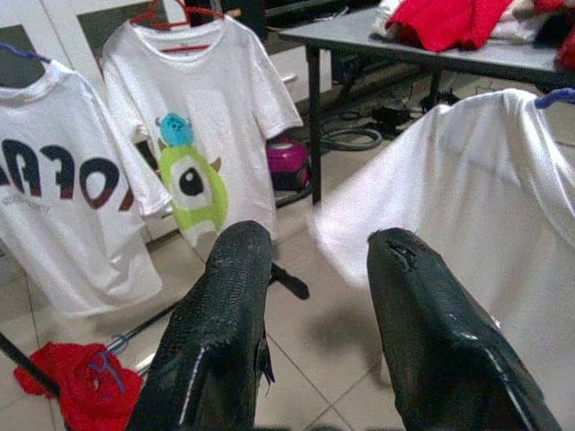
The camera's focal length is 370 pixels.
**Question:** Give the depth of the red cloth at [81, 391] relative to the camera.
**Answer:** 827 millimeters.

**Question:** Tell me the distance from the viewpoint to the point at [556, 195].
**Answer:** 291 millimeters.

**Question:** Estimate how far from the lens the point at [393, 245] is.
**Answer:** 84 millimeters.

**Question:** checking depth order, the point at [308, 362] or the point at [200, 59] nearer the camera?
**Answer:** The point at [200, 59].

